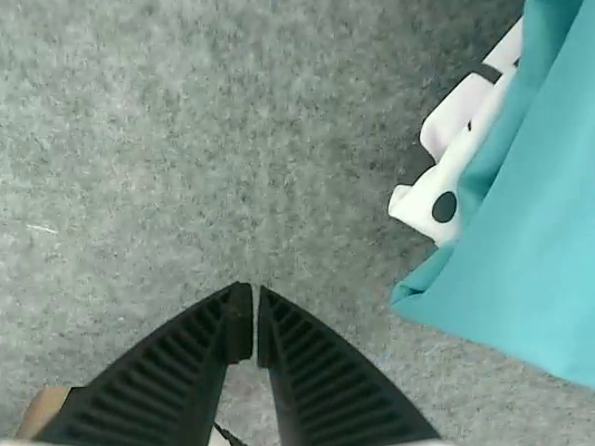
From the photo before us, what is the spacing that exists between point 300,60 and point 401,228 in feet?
0.276

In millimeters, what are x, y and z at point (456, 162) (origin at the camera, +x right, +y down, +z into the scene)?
(53, -21, 171)

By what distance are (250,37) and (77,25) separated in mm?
65

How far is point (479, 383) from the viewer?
259mm

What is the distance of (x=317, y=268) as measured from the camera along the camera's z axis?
231mm

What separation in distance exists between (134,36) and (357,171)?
103mm

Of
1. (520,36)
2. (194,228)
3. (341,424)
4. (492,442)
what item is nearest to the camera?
(341,424)

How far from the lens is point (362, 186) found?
0.706 feet

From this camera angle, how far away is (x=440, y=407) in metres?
0.265

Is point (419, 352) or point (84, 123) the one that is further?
point (419, 352)

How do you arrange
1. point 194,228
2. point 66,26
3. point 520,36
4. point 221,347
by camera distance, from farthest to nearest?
point 194,228
point 66,26
point 520,36
point 221,347

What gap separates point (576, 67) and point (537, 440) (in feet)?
0.693

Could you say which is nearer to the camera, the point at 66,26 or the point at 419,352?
the point at 66,26

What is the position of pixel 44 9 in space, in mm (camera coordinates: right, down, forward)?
(-94, -80, 185)

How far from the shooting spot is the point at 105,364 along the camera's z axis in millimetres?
255

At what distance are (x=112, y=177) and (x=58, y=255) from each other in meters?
0.049

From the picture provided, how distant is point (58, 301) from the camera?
24.0 cm

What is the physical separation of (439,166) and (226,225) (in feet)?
0.316

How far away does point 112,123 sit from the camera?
0.203 meters

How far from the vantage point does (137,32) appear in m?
0.189

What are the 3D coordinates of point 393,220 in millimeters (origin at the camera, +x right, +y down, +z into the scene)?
(42, -1, 222)

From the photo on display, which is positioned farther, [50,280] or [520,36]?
[50,280]

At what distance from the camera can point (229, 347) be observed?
119mm
